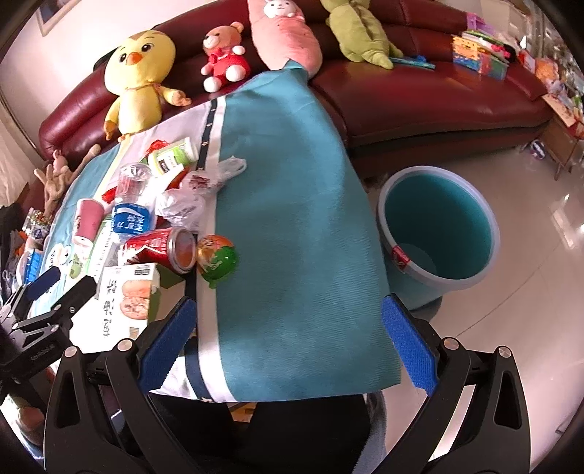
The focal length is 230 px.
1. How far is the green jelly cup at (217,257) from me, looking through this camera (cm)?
23 cm.
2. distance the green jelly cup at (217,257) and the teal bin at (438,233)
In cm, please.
46 cm.
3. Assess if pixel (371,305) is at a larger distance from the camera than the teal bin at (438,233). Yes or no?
No.
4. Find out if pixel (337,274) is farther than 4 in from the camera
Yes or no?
Yes.
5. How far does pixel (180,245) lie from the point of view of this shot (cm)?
23 cm.
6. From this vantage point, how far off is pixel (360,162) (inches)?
27 in.
